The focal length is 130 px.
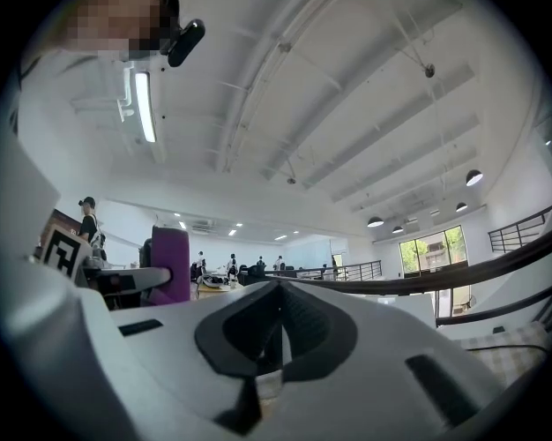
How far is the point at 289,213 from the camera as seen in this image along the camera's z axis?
4.122 metres

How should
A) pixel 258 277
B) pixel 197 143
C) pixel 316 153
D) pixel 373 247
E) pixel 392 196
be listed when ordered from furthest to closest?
pixel 373 247 → pixel 392 196 → pixel 316 153 → pixel 197 143 → pixel 258 277

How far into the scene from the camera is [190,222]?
529.6 cm

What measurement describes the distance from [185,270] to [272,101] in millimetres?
2701

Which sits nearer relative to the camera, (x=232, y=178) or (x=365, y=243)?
(x=232, y=178)

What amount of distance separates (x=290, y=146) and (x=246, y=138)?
40.12 inches

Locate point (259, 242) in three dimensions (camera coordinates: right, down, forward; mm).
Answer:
(-778, 1074, 6253)

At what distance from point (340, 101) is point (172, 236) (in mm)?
2782

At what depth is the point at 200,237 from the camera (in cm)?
555.7

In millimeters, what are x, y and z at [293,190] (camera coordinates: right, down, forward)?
(582, -1033, 4389)

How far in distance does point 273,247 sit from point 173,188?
474.8cm

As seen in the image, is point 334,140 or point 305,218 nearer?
point 334,140

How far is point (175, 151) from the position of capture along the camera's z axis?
2.549m

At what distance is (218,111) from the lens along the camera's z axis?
1.863 m

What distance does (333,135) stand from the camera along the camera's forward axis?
255.5 centimetres

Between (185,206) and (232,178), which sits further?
(232,178)

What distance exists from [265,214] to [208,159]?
7.042 ft

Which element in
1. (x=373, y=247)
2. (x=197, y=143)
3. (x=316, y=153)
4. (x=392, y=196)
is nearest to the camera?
(x=197, y=143)

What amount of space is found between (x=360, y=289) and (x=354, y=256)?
5.258m

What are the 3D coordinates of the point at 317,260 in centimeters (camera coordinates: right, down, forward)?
(177.8, 172.0, 539.0)

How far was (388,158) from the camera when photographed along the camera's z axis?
9.516 ft

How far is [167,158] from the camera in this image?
106.08 inches

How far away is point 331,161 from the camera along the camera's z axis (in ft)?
11.210
